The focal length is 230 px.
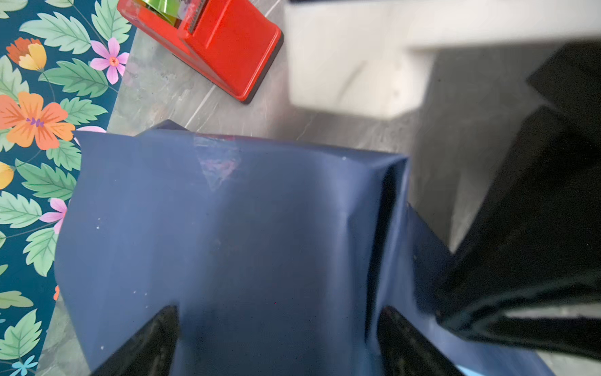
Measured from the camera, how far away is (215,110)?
0.216 m

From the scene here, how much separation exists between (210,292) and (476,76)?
0.158 meters

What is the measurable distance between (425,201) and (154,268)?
13.8 centimetres

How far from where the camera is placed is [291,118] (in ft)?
0.572

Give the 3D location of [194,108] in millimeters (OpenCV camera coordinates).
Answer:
(-112, -78, 232)

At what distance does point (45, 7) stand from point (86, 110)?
125mm

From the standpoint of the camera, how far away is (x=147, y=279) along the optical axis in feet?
0.332

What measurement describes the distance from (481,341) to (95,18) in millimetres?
531

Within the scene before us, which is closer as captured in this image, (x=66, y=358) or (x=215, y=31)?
(x=215, y=31)

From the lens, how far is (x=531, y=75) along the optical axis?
0.381ft

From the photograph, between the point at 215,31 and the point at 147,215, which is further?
the point at 215,31

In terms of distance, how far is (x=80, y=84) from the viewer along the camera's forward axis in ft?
1.054

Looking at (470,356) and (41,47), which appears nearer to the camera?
(470,356)

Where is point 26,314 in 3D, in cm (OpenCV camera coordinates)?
(-45.0, 19.5, 33.2)

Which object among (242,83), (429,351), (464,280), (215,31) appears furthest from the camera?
(242,83)

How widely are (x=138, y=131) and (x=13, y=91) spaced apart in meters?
0.176

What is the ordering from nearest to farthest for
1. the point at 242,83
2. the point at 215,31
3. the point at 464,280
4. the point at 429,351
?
the point at 429,351 < the point at 464,280 < the point at 215,31 < the point at 242,83

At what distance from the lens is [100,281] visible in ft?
0.405

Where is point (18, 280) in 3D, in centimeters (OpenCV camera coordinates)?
(-44.1, 13.5, 31.5)

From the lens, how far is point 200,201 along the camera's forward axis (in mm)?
90

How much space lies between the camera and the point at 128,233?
117mm

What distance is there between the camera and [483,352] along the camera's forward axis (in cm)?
10.4

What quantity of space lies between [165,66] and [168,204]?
0.254 metres
